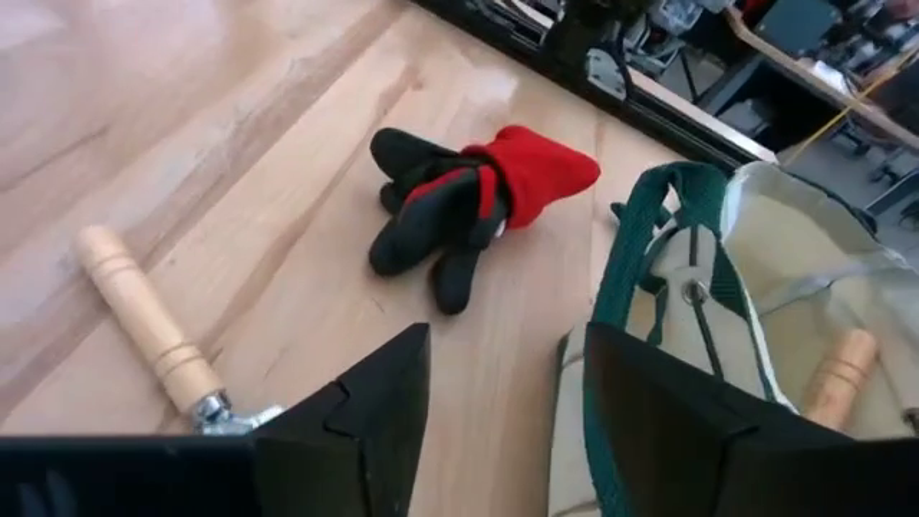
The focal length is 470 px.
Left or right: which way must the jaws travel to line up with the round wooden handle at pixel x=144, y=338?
left

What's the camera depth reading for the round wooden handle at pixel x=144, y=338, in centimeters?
~18.9 cm

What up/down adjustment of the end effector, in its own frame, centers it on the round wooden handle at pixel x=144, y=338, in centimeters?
down: 4.0 cm

